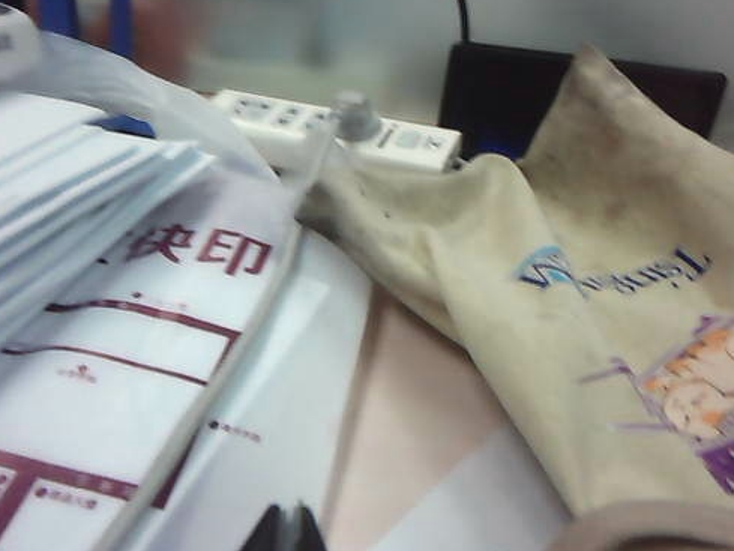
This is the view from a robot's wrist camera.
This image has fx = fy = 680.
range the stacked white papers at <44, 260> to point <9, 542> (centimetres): 12
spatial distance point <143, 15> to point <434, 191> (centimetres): 38
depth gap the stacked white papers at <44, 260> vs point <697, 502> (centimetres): 4
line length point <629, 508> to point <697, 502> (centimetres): 4
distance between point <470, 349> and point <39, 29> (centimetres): 40
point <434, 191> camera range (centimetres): 40
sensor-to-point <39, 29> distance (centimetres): 48
